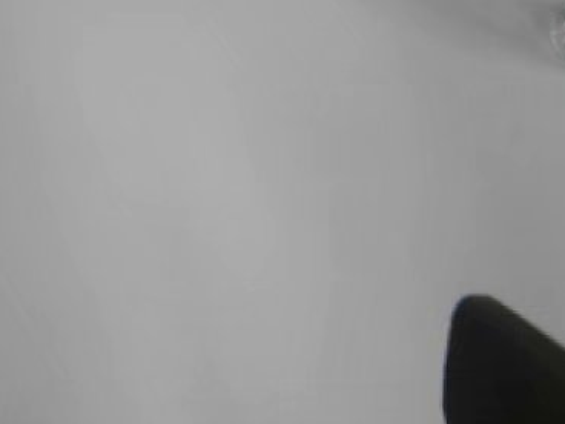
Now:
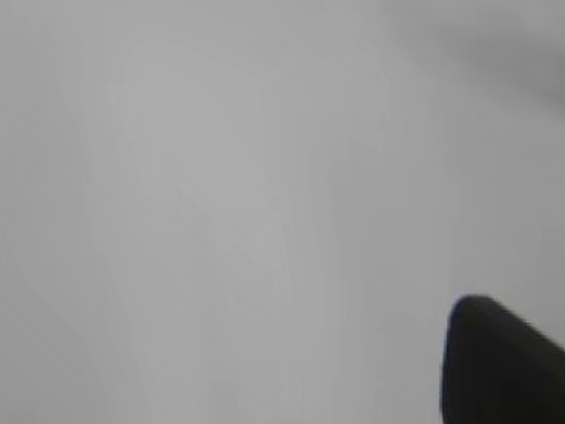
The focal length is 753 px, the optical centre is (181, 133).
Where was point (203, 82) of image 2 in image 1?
[158, 42]
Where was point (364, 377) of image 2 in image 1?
[338, 338]
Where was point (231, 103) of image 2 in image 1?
[188, 63]
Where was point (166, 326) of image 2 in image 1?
[135, 301]
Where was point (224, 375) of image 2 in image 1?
[198, 347]
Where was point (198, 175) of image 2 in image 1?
[159, 142]
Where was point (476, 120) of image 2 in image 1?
[438, 66]
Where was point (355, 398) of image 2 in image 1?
[330, 361]
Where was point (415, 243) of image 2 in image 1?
[382, 198]
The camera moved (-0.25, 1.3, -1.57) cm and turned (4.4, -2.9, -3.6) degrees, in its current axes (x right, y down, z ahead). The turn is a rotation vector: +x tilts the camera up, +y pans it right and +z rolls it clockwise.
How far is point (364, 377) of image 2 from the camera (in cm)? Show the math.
Match in image 1: (338, 338)
Lens distortion: small
With the camera's turn undone = (338, 338) rotated by (-4.4, 2.9, 3.6) degrees = (367, 416)
Shift in y = 416 - 377 = 39 px
Pixels from centre = 416 - 133 = 283 px
Depth = (focal length × move down - pixels from centre × move ahead) / shift = (753 × 1.3 - 283 × (-1.57)) / 39 = (978.9 - (-444.31)) / 39 = 1423.21 / 39 = 36.5 cm
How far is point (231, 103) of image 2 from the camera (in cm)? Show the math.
Match in image 1: (188, 63)
Lens distortion: small
With the camera's turn undone = (188, 63) rotated by (-4.4, 2.9, 3.6) degrees = (229, 123)
Shift in y = 123 - 103 = 20 px
Pixels from centre = 123 - 133 = -10 px
Depth = (focal length × move down - pixels from centre × move ahead) / shift = (753 × 1.3 - (-10) × (-1.57)) / 20 = (978.9 - 15.7) / 20 = 963.2 / 20 = 48.2 cm
